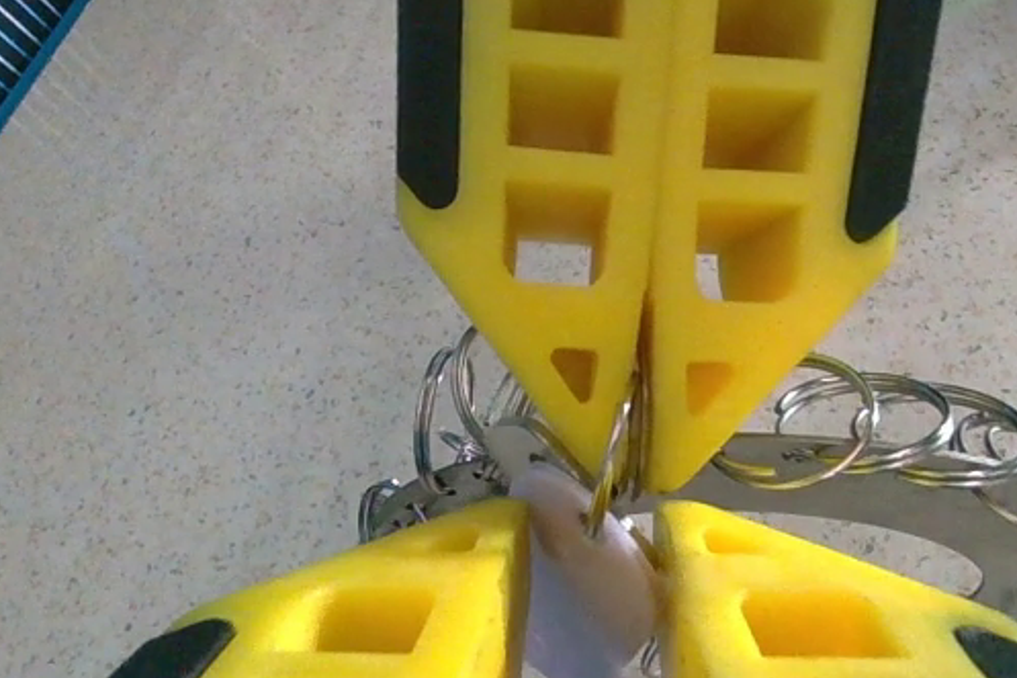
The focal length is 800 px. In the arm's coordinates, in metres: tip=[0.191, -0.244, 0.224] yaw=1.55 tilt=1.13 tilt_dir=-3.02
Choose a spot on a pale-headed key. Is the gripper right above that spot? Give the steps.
Pale-headed key: at (590, 609)
Going straight down, the gripper lands at: (589, 541)
Error right in the picture ≈ -0.003 m
Error up in the picture ≈ -0.006 m
Picture right, in the arm's axes = (cos(yaw), sin(yaw)) = (cos(1.55), sin(1.55)) = (0.021, 1.000)
Picture up, in the arm's axes = (-sin(yaw), cos(yaw)) = (-1.000, 0.021)
Move = error right × picture right + error up × picture up = -0.003 × (0.021, 1.000) + (-0.006) × (-1.000, 0.021) = (0.006, -0.003) m
New position = tip + move = (0.191, -0.244) + (0.006, -0.003) = (0.197, -0.247) m
Length of the move = √(0.006² + (-0.003)²) = 0.007 m
Lined up (within 0.02 m)? 0.007 < 0.02, so yes
